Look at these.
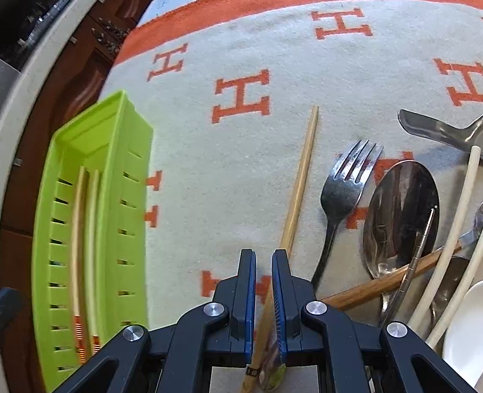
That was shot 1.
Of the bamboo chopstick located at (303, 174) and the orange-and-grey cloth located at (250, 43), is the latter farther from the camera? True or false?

true

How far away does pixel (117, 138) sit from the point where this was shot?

16.7 cm

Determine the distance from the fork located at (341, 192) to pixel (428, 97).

9.4 cm

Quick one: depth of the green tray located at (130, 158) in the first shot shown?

18.0 cm

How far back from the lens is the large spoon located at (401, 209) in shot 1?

10.4 cm

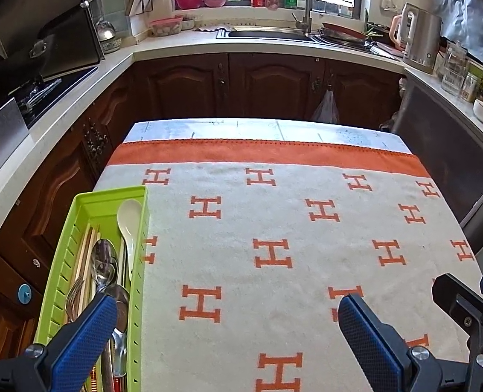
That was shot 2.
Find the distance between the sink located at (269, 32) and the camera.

107.7 cm

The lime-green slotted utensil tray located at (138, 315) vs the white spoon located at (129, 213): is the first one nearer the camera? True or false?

true

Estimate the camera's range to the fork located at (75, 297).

25.7 cm

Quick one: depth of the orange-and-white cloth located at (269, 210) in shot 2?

38.1 cm

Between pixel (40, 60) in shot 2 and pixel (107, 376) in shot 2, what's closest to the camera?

pixel (107, 376) in shot 2

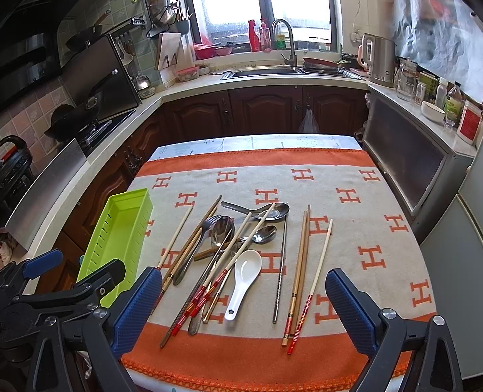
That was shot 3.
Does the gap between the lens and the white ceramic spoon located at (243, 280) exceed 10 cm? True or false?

true

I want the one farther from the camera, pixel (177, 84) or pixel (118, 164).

pixel (177, 84)

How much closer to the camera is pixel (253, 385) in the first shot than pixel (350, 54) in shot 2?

71.6 cm

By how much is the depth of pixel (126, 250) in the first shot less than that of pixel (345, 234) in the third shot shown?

15.9 cm

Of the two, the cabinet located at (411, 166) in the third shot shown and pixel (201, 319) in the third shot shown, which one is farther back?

the cabinet located at (411, 166) in the third shot shown

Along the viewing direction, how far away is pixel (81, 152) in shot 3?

48.4 cm

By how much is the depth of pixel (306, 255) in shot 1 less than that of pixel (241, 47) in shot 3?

108.5 cm

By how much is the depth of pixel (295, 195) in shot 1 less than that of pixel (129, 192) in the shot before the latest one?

20.1 cm

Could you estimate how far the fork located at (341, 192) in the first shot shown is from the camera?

13.1 cm

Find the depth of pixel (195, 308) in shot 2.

27.0 cm

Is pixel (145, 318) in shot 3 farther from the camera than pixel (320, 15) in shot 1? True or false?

false

